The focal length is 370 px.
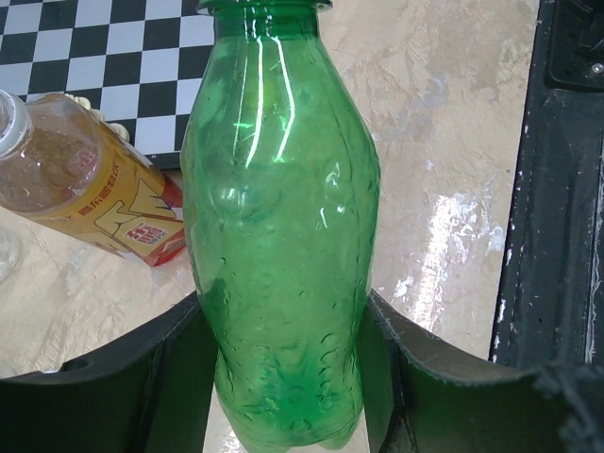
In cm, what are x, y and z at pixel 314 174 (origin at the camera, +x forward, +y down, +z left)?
(8.5, -1.3, -0.2)

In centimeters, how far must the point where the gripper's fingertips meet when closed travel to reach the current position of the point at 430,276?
17.7

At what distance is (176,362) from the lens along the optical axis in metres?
0.090

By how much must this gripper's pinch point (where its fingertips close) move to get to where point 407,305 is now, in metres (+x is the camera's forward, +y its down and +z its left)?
(0.137, 0.035, -0.085)

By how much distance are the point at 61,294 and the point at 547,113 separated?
1.457ft

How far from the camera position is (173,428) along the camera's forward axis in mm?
88

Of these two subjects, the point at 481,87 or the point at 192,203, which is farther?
the point at 481,87

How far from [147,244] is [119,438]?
211mm

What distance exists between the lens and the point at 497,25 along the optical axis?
346 millimetres

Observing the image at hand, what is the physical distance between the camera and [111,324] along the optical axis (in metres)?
0.298

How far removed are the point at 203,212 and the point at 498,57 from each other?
1.164 ft

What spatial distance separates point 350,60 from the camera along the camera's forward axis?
34.7 centimetres

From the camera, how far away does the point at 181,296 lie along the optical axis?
30.0 cm

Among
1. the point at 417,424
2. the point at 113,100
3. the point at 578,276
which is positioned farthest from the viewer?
the point at 113,100

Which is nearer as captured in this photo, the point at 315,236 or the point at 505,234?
the point at 315,236

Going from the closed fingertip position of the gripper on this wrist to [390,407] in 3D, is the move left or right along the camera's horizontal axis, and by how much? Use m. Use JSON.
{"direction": "right", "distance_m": 0.026}

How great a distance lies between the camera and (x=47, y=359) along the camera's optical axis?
294 mm

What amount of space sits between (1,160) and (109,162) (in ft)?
0.142

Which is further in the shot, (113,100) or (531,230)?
(113,100)

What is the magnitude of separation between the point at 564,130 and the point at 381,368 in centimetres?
31.9

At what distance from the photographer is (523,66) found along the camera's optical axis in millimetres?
333

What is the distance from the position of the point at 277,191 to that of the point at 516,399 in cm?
6.0

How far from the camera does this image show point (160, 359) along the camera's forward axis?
81mm

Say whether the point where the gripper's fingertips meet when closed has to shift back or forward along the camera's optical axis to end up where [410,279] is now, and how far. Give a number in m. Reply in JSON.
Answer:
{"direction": "forward", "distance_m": 0.142}

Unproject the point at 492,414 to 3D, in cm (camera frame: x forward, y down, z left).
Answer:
(4.4, 2.3, -2.2)

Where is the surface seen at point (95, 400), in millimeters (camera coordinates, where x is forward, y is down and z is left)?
(56, 26, 33)

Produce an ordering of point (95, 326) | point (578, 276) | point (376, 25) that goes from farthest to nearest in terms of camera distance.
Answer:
1. point (376, 25)
2. point (95, 326)
3. point (578, 276)
